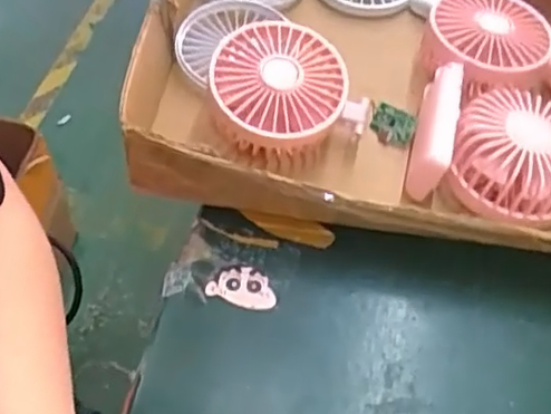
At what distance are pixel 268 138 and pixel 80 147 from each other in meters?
1.03

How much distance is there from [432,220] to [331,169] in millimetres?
100

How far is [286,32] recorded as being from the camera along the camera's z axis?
0.45 metres

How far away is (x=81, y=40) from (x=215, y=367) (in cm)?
132.1

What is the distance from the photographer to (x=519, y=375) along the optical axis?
372 mm

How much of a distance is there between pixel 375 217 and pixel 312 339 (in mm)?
77

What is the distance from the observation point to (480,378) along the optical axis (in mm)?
371

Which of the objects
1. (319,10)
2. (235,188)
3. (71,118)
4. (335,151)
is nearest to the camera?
(235,188)

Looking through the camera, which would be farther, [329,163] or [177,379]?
[329,163]

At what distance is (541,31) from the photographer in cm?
48.1

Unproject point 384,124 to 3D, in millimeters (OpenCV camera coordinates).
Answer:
(74, -56, 464)

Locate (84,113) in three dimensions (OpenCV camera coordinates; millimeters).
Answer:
(-384, -189, 1395)

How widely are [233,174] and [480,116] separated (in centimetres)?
15.4

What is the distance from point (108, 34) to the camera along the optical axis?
152.7 centimetres

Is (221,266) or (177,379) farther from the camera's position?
(221,266)

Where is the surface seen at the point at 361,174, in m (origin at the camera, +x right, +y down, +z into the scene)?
(0.059, -0.022, 0.465)

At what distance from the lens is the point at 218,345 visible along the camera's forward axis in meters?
0.38

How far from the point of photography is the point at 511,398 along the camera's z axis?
0.36 metres

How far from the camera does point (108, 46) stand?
1509 mm

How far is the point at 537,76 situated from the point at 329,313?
22.7 centimetres

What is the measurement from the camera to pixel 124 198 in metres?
1.32

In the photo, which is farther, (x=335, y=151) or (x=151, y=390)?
(x=335, y=151)

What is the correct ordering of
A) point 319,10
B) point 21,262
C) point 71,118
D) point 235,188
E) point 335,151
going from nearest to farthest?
point 21,262 < point 235,188 < point 335,151 < point 319,10 < point 71,118
